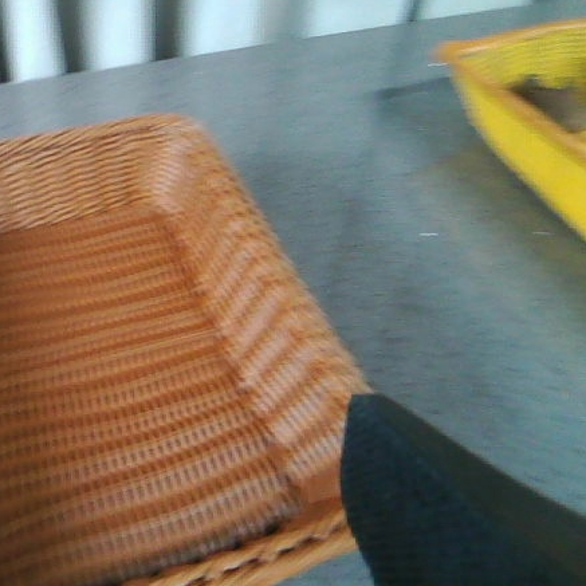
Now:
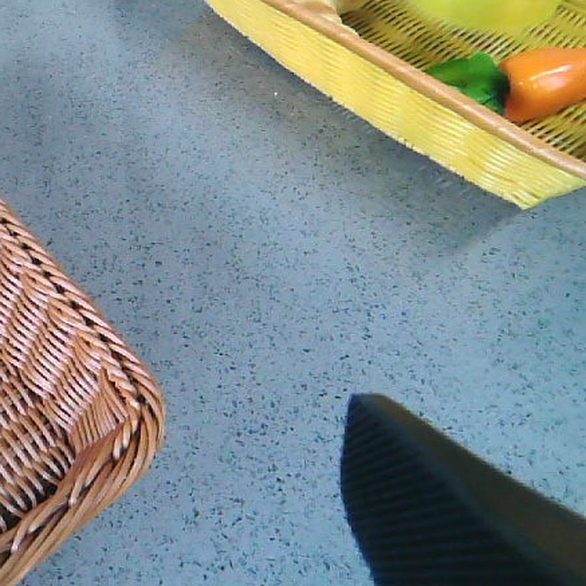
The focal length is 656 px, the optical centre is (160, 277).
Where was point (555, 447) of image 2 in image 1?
out of view
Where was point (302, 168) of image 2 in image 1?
[557, 306]
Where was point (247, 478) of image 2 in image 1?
hidden
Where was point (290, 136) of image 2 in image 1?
[552, 275]
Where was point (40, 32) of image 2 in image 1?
[320, 131]
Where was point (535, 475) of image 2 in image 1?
out of view
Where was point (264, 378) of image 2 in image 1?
hidden
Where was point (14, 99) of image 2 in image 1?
[286, 183]
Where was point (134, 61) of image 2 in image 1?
[403, 172]
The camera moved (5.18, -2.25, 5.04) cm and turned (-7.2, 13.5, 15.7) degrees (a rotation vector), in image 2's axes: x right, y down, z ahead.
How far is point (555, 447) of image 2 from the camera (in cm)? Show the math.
In image 1: out of view, so can't triangulate
Estimated depth ~ 31.2 cm
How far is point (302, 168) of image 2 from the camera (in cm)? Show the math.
In image 1: (557, 306)
Lens distortion: small
Corrected for the turn = (557, 306) rotated by (7.2, -13.5, -15.7) degrees = (357, 146)
Parallax in x = 357 - 302 = 55 px
Pixels from centre = 357 - 160 = 197 px
Depth = (focal length * move right - pixels from centre * move ahead) / parallax = (656 * 5.18 - 197 * 5.04) / 55 = (3398.08 - 992.88) / 55 = 2405.2 / 55 = 43.7 cm
